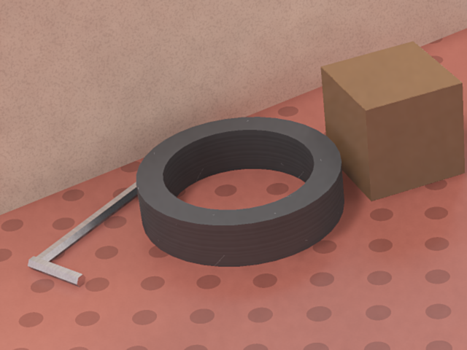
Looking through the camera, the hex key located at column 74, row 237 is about 78.7 centimetres away.
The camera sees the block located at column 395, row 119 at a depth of 77.7 centimetres.
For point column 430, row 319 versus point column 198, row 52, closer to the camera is point column 430, row 319.
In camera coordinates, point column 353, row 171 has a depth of 80.8 centimetres.
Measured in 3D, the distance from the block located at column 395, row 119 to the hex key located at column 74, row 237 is 16.9 centimetres.
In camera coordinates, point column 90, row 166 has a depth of 83.8 centimetres.
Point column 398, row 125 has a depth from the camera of 77.9 centimetres.
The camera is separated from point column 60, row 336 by 72.5 centimetres.
